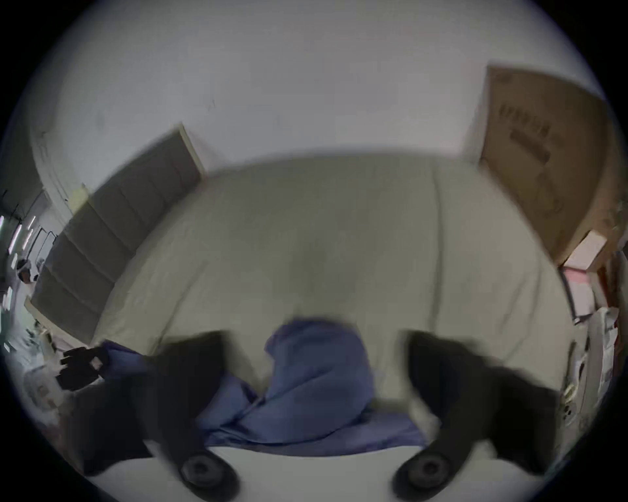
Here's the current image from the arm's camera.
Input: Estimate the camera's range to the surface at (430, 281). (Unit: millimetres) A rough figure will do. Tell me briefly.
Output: 269mm from the camera.
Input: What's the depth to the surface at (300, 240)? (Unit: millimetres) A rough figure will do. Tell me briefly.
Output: The surface at (300, 240) sits about 389mm away.
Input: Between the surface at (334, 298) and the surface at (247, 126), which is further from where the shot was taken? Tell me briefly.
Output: The surface at (247, 126), by depth.
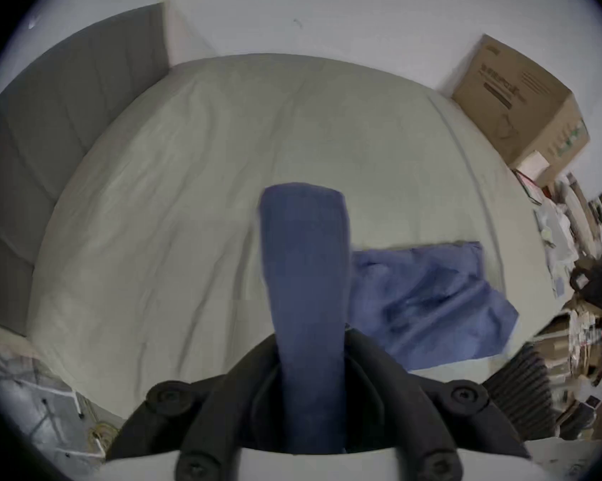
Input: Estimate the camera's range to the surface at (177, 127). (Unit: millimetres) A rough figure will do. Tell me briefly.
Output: 343mm from the camera.
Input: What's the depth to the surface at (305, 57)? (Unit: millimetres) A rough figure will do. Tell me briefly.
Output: The surface at (305, 57) sits about 646mm away.
